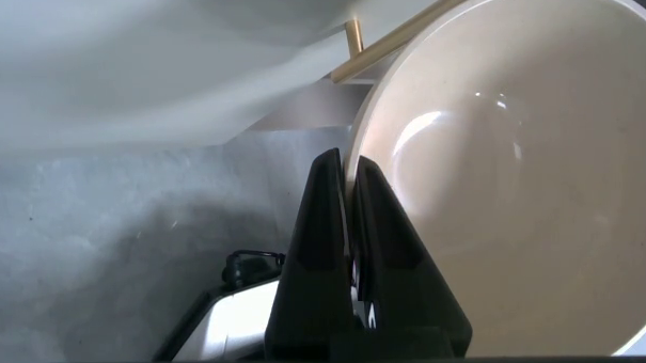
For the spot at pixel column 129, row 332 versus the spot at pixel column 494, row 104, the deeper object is the spot at pixel column 129, row 332.
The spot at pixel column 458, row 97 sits 17.3 cm from the camera.
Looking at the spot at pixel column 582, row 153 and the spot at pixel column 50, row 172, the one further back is the spot at pixel column 50, row 172.
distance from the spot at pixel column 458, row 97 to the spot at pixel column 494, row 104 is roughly 2.2 cm
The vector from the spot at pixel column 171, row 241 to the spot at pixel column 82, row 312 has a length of 19.0 cm.
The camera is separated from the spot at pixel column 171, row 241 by 69.7 cm.
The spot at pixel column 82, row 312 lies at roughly 61.9 cm from the camera.
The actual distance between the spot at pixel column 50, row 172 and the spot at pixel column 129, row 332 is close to 32.8 cm.
